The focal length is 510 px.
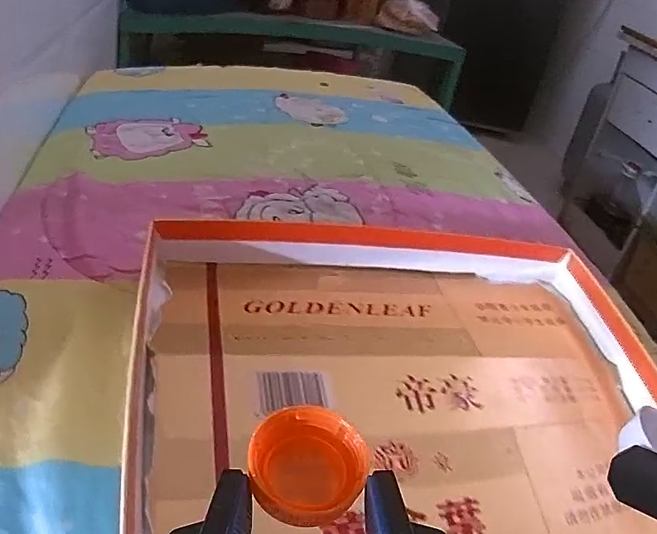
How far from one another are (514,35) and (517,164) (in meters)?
0.63

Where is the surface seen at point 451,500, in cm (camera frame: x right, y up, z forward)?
(5.6, -10.3, 20.9)

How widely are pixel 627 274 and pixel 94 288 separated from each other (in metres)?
1.51

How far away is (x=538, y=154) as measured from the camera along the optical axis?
233.2cm

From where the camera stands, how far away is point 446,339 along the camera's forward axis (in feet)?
0.95

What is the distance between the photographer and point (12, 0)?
0.32m

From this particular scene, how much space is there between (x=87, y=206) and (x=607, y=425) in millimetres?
381

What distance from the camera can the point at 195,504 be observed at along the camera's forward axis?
0.18 m

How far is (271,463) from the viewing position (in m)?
0.12

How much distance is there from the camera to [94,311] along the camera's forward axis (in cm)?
26.4

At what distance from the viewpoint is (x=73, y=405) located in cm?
21.2

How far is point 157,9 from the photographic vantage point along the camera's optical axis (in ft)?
3.28

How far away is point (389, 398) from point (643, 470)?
0.14 metres

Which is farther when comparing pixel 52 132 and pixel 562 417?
pixel 52 132

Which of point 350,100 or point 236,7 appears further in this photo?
point 236,7

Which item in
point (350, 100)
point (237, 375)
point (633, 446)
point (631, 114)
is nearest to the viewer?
point (633, 446)

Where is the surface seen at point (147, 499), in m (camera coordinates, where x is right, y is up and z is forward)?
(-0.073, -0.091, 0.180)

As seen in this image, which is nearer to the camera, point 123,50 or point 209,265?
point 209,265

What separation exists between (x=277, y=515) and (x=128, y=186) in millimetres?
331

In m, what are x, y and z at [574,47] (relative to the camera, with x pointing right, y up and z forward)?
(1.192, 1.120, 2.150)

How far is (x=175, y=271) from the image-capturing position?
0.989ft

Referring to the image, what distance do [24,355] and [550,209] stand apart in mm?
1914

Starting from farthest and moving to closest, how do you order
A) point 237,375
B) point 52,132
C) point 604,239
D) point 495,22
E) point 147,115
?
point 495,22, point 604,239, point 147,115, point 52,132, point 237,375
